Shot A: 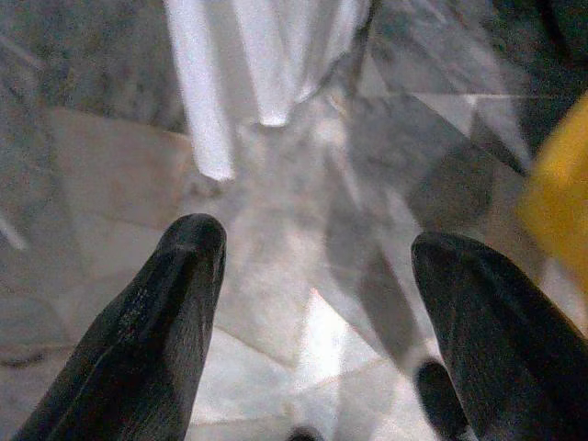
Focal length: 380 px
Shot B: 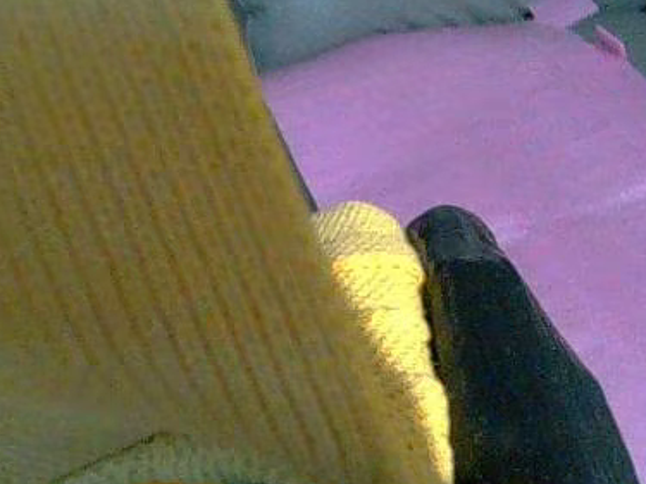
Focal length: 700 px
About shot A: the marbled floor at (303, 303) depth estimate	66.3cm
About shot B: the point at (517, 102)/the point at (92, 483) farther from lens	The point at (517, 102)
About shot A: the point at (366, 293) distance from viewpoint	66.6cm
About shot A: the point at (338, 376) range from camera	62.8cm
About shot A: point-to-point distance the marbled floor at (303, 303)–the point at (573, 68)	79.2cm
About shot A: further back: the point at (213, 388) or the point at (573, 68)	The point at (573, 68)
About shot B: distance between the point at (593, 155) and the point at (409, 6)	23.9cm
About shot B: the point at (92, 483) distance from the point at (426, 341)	3.3cm
